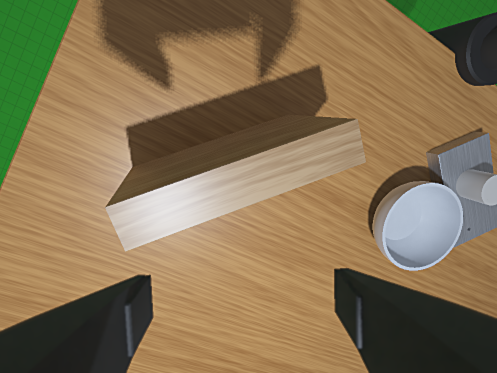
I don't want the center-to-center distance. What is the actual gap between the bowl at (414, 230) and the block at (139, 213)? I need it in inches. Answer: 5.3
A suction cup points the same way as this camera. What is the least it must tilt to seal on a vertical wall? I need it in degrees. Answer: 71
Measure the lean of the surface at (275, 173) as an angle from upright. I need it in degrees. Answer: 90
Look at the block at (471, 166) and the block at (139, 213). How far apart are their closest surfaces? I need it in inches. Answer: 7.8
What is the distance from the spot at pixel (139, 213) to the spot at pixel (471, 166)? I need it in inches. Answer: 17.8
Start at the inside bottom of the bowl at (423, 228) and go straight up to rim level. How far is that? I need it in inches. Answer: 1.8
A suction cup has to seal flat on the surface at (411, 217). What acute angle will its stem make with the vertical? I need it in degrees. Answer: 0
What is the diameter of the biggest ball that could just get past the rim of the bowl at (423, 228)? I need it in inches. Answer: 4.4
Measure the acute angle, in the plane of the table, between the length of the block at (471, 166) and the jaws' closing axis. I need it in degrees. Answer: 72
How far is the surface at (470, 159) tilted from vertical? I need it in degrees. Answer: 90
